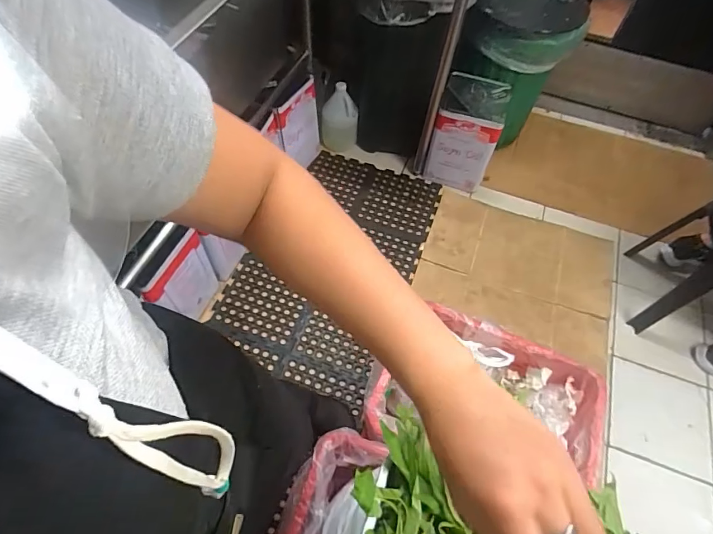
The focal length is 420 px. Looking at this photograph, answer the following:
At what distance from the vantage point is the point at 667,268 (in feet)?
5.08

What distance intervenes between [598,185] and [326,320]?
4.192 feet

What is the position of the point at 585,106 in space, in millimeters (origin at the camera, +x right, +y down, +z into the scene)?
(1105, -771, 2035)

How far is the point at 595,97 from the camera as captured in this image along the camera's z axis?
6.536 ft

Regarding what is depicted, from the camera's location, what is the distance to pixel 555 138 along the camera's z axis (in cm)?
190.3

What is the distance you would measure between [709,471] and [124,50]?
1.67m

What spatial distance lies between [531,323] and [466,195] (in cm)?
56.0

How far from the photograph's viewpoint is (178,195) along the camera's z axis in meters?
0.23

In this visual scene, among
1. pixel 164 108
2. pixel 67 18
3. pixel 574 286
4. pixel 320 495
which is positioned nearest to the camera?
pixel 67 18

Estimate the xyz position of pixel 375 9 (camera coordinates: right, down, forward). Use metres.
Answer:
(0.056, -0.772, 1.267)

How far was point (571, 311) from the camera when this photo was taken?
1447mm

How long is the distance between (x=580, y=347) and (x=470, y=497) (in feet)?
4.48

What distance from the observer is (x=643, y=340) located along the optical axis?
1.40 metres

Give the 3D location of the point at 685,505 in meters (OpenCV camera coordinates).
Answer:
(0.922, 0.669, 1.182)

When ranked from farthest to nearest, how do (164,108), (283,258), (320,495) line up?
1. (320,495)
2. (283,258)
3. (164,108)

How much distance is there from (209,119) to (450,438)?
0.738ft

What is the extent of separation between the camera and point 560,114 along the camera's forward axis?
2.02 m

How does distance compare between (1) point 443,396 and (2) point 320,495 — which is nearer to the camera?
(1) point 443,396

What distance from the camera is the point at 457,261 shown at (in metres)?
1.52

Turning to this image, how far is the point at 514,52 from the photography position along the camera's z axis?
1.46 metres

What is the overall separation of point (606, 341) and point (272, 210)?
144.6cm

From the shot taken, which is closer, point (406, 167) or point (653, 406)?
point (653, 406)

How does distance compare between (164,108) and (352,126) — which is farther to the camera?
(352,126)
